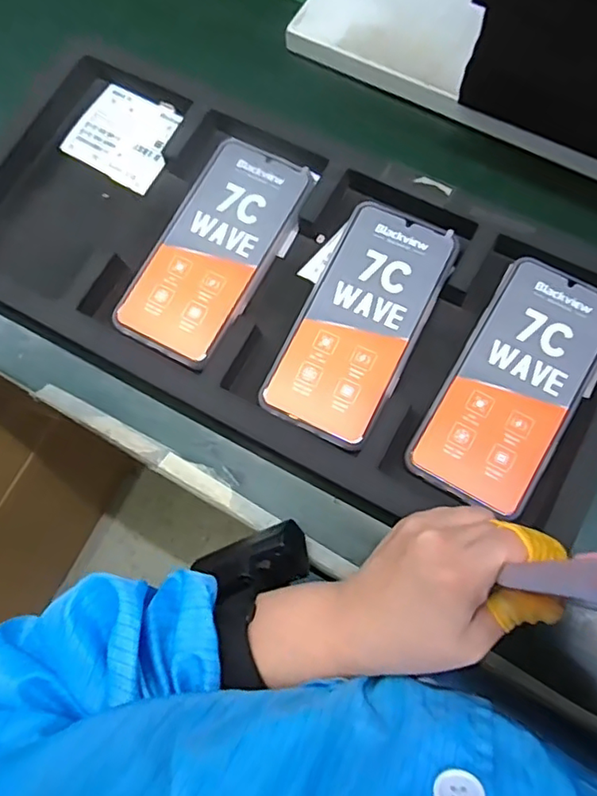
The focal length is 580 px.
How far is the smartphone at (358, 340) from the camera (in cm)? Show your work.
Opposite edges: (415, 221), (305, 429)
True size across the view ~ 15.8 cm
Apparent size = sqrt((415 - 305)**2 + (429 - 221)**2) = 235 px
Distance from the camera = focal length * true size / apparent size = 580 * 15.8 / 235 = 39.0 cm
